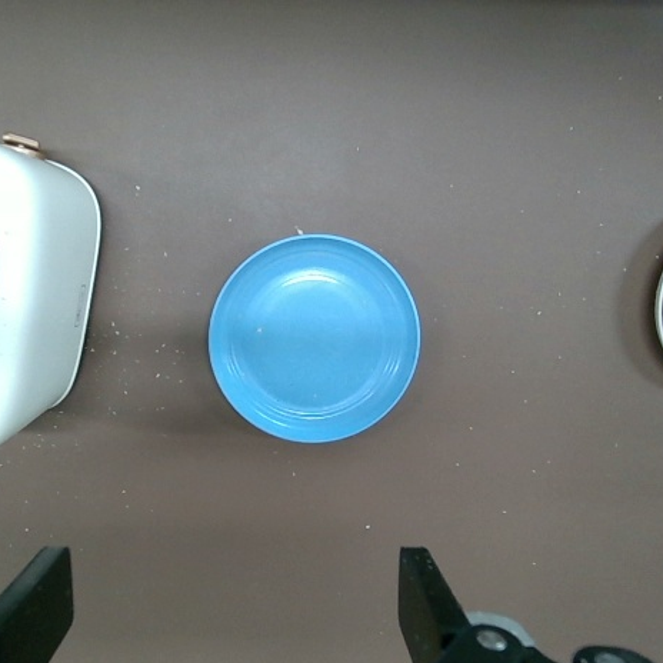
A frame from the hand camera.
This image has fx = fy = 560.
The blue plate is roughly 19.7 cm across.
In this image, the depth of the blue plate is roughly 53.1 cm.
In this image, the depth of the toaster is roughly 35.5 cm.
